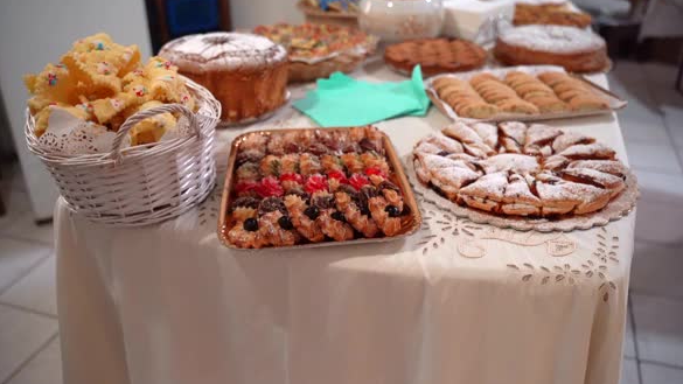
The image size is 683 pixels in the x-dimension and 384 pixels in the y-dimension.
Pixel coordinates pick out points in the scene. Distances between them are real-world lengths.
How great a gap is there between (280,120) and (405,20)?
0.57 m

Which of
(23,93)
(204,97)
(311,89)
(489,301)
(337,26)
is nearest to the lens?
(489,301)

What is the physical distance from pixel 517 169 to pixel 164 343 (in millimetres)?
610

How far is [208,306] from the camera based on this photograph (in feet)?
2.86

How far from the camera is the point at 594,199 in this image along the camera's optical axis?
85 centimetres

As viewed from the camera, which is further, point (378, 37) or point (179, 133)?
point (378, 37)

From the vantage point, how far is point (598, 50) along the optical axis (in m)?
1.51

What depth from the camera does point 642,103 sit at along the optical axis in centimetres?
335

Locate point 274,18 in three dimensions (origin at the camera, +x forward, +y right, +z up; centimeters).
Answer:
(275, -30, 79)

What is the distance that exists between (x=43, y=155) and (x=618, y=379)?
80cm

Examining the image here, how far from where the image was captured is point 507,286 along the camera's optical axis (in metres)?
0.76

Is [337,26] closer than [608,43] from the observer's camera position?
Yes

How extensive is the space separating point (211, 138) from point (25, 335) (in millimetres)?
1162

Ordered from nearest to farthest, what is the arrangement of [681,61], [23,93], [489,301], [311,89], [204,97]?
[489,301], [204,97], [311,89], [23,93], [681,61]

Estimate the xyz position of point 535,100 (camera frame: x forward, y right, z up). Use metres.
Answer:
(1.21, 0.39, 0.18)

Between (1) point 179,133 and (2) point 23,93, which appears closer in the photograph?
(1) point 179,133

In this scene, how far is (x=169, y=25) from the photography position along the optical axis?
9.21 ft

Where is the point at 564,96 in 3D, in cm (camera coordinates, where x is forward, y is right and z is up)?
(124, 46, 20)

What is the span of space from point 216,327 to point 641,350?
1263 millimetres

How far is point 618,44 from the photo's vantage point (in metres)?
4.05

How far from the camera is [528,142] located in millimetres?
1052

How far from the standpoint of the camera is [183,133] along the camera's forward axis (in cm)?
81

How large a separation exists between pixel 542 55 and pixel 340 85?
52 centimetres
